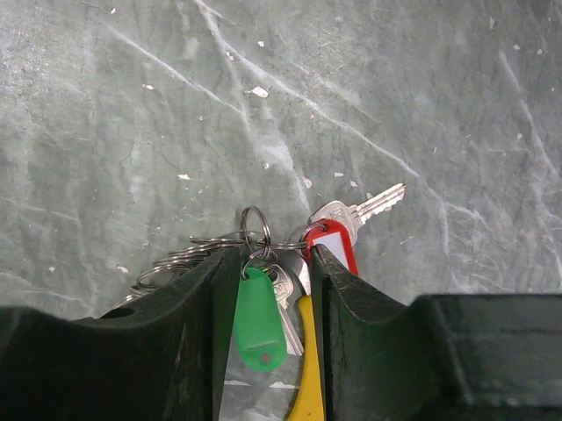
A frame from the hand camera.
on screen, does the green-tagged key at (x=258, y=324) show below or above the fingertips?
below

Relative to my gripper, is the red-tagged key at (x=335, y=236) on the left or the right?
right

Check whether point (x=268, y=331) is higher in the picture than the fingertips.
no

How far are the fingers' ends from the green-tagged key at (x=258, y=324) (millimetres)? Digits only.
34

